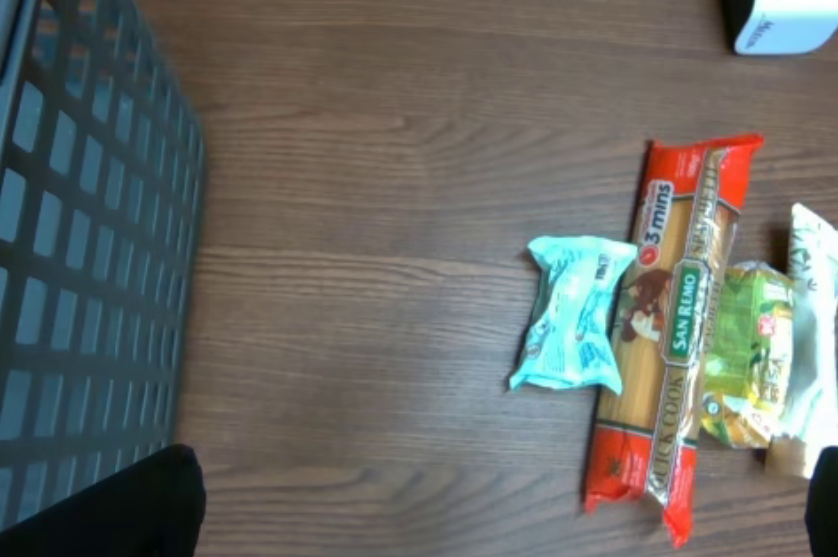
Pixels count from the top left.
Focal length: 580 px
how far in front of the tool tip is the grey basket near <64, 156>, along the approach
Measure in cm.
Answer:
Roughly 16.4 cm
how far in front of the tool tip is the white packet near <806, 435>, along the approach
Measure in cm.
Answer:
Roughly 25.2 cm
I'm aiming for the grey basket: left or right from here?
Answer:
Left
